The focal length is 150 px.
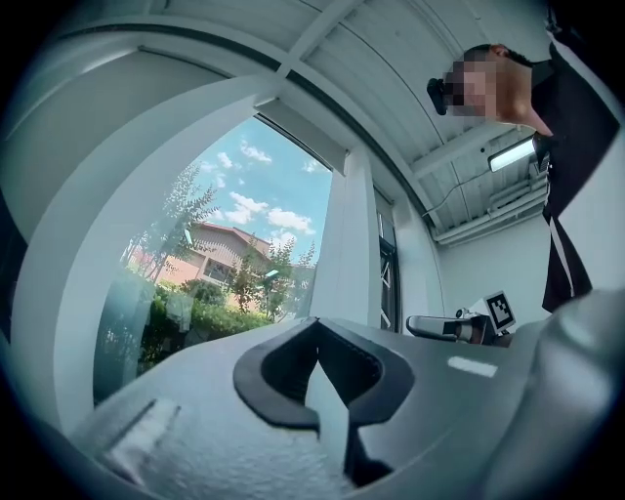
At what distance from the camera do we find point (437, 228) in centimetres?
199.8

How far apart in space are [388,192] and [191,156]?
1.788 m

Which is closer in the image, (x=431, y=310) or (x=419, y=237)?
(x=431, y=310)

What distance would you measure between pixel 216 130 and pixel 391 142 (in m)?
1.457

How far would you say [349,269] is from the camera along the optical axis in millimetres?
639

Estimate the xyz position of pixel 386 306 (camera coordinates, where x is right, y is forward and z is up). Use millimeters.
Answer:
(620, 1131, -505)

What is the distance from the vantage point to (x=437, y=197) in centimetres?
168.6

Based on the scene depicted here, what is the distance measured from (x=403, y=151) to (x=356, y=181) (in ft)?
3.475

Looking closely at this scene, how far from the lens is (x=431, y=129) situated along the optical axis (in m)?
1.021

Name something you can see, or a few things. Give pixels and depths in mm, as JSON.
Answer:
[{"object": "roller blind", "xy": [302, 132], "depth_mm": 884}]

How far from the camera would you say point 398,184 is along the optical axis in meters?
1.469

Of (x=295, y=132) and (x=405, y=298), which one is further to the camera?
(x=405, y=298)

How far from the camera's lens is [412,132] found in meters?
1.122

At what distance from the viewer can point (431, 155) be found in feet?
3.988

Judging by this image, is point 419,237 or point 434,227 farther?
point 434,227

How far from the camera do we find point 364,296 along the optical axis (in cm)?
52.4

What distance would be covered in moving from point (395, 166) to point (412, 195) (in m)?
0.504

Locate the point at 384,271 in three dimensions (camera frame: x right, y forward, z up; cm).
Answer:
(67.4, 131.2, -23.8)
